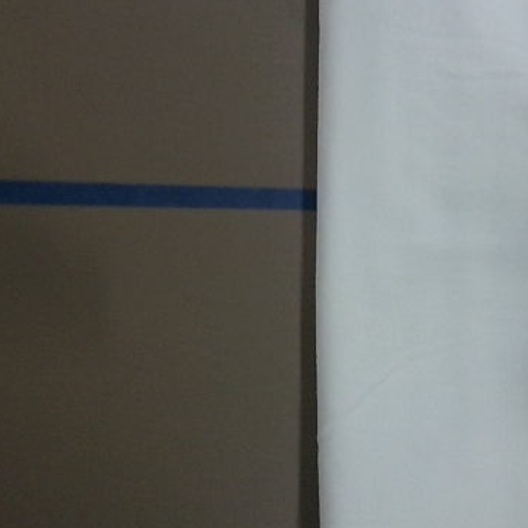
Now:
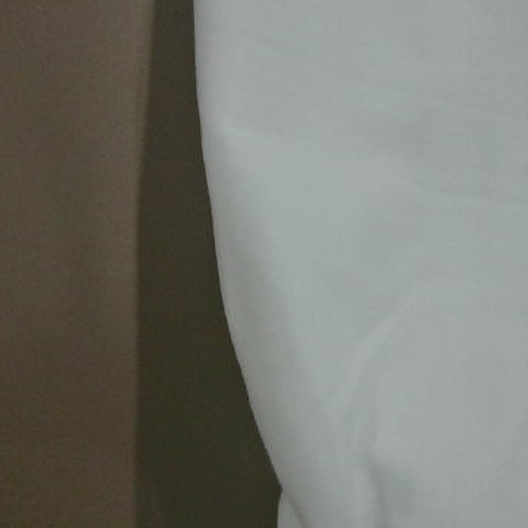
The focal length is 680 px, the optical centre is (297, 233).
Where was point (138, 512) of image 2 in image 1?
out of view
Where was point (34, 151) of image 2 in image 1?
[195, 483]
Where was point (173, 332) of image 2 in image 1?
out of view
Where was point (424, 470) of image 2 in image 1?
out of view
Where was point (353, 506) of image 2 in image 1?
out of view
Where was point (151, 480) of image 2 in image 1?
out of view
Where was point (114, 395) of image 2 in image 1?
out of view
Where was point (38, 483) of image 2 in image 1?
out of view
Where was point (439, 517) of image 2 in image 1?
out of view
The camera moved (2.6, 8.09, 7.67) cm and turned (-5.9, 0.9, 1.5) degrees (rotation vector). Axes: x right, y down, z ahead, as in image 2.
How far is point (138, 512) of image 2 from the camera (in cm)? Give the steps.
Same point in image 1: out of view, so can't triangulate
Depth ≈ 16.6 cm
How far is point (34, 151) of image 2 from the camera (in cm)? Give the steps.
Same point in image 1: (195, 483)
Lens distortion: small
Without the rotation = (195, 483) rotated by (5.9, -0.9, -1.5) degrees = (193, 409)
Disparity in y = 409 − 151 = 258 px
Pixels from centre = 409 − 233 = 176 px
Depth = (focal length × move down − pixels from centre × move ahead) ÷ disparity = (680 × 8.09 − 176 × 7.67) ÷ 258 = (5501.2 − 1349.92) ÷ 258 = 4151.28 ÷ 258 = 16.1 cm
